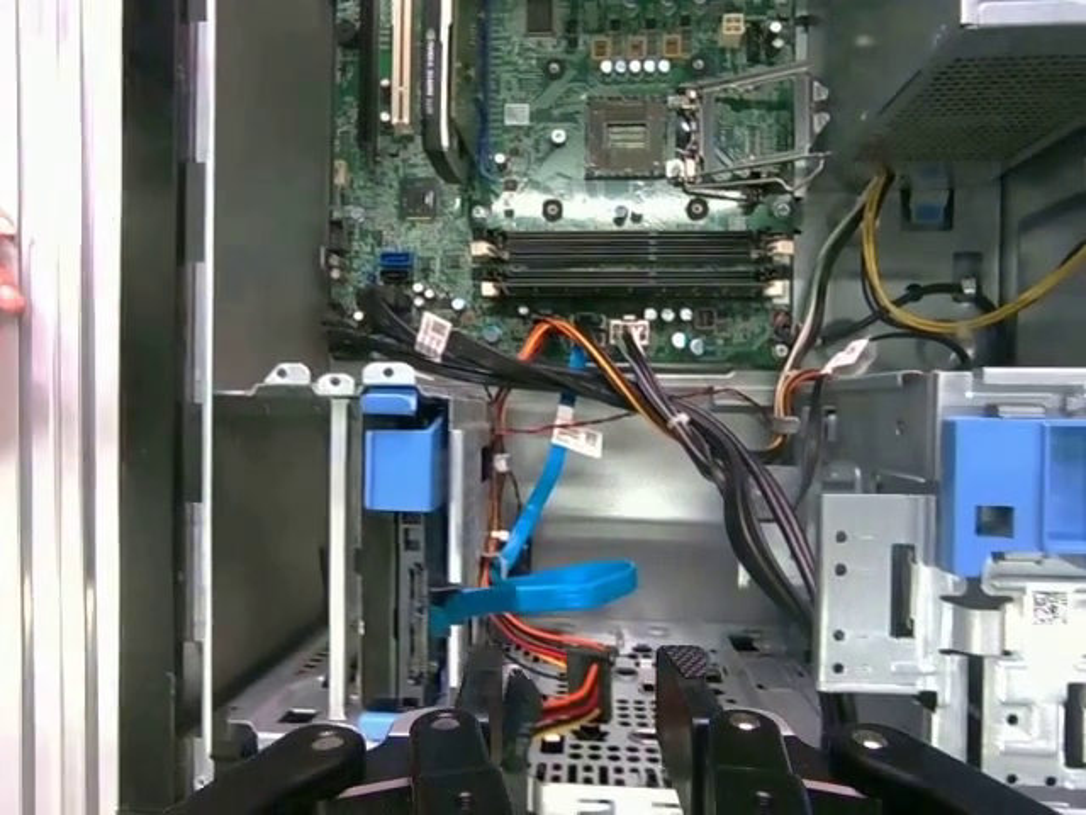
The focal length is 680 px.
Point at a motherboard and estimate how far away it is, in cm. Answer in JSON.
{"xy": [594, 162], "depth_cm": 35.4}
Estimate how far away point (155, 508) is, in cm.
21.0
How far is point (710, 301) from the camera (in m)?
0.349
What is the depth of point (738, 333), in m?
0.351
